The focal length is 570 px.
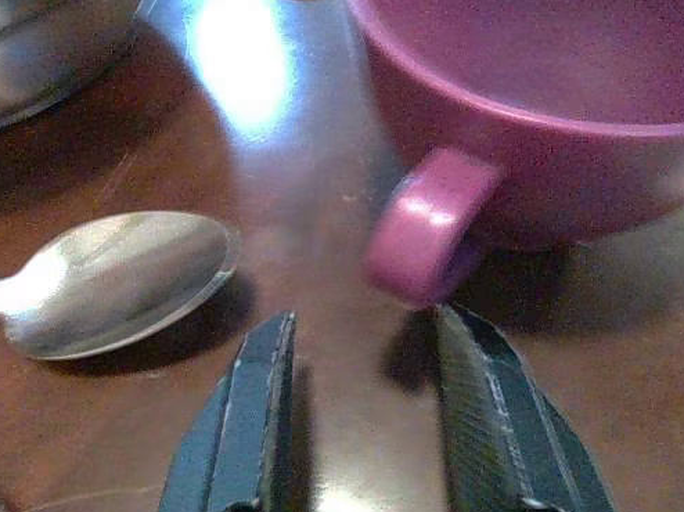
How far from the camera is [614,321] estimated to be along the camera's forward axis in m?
0.14

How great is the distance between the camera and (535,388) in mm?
81

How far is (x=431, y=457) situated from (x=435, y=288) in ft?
0.15

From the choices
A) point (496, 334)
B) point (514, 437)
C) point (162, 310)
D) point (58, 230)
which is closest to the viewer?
point (514, 437)

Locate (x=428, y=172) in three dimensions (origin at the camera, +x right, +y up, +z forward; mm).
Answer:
(15, 15, 98)

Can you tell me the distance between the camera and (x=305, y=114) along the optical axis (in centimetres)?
18.7

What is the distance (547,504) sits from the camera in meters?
0.07

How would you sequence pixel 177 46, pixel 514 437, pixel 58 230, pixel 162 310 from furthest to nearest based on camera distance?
pixel 177 46 → pixel 58 230 → pixel 162 310 → pixel 514 437

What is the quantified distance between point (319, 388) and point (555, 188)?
0.222 feet

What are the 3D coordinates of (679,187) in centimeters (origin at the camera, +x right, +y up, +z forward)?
(5.7, 1.2, 9.7)

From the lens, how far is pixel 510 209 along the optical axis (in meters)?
0.11

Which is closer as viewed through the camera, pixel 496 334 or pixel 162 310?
pixel 496 334

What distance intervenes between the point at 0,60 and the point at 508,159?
0.445ft

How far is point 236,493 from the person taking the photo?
0.07m

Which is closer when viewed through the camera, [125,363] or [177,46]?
[125,363]

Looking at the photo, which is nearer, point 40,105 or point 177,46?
point 40,105

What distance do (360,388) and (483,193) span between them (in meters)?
0.06

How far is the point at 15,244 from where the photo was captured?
16.1 centimetres

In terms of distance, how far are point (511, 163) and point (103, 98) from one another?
15.7 centimetres

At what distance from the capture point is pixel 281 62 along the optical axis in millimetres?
203

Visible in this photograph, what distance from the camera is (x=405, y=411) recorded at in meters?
0.13

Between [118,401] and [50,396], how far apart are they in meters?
0.02

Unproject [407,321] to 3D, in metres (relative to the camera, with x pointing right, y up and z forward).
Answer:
(0.016, -0.016, 0.139)
